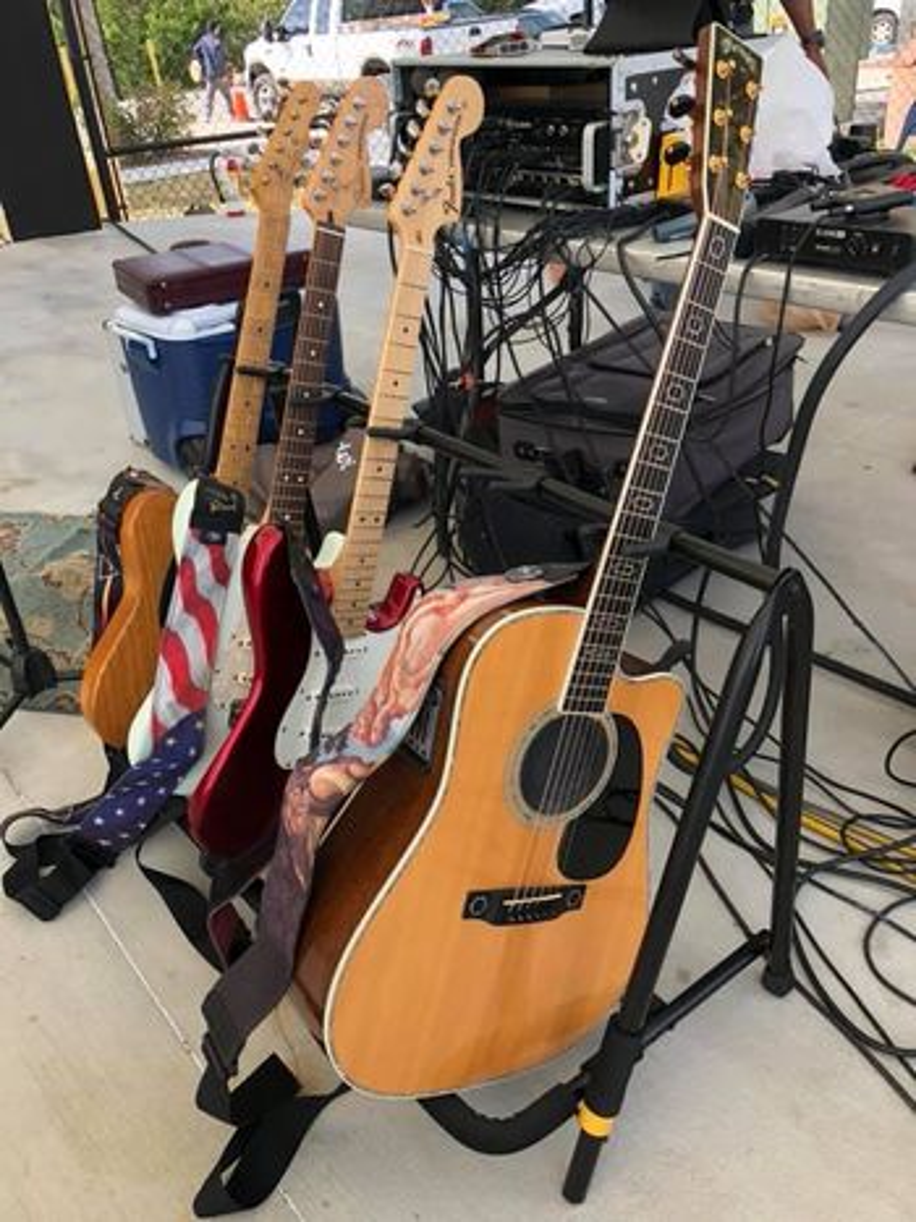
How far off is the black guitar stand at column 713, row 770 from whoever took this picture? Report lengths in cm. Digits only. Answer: 151.5
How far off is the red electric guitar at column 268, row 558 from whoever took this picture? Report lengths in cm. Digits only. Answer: 180.7
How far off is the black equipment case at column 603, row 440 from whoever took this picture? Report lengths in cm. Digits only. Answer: 252.6
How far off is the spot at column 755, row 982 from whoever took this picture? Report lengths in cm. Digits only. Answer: 191.8
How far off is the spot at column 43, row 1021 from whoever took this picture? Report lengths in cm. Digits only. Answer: 192.8
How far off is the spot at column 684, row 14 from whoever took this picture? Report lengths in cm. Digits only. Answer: 231.3
